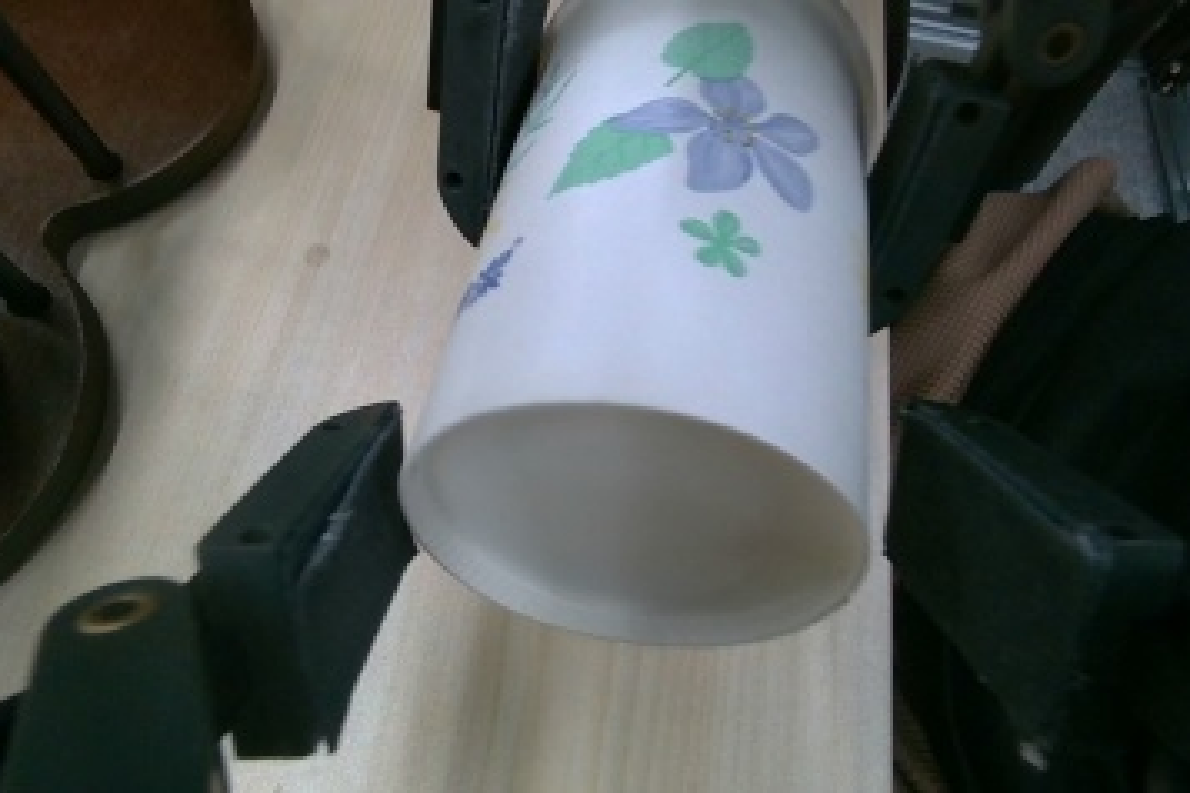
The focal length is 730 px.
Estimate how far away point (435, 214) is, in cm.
19.0
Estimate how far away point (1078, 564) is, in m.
0.072
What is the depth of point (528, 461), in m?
0.066
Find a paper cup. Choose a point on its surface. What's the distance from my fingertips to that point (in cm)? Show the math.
Where the fingertips would meet: at (642, 448), depth ≈ 11.4 cm
Paper cup: at (631, 481), depth ≈ 6.7 cm
Forward = object depth − fingertip depth = 6.7 − 11.4 = -4.7 cm
Right of the fingertips ≈ -0.5 cm
Down from the fingertips ≈ 0.0 cm
Straight-line distance = √(forward² + right² + down²) = √((-4.7)² + (-0.5)² + 0.0²) = 4.7 cm
